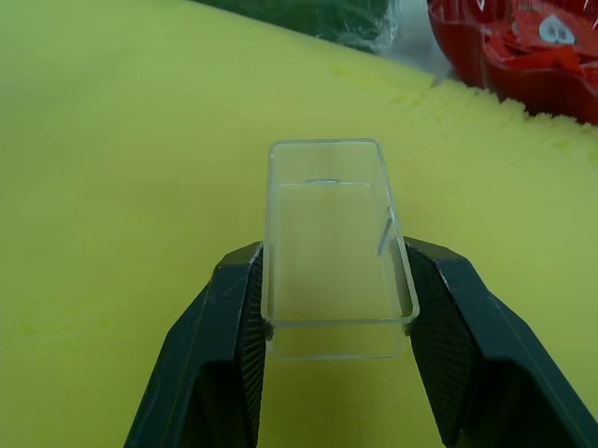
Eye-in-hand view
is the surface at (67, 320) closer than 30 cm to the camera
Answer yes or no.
yes
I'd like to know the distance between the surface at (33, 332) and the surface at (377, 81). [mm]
about 203 mm
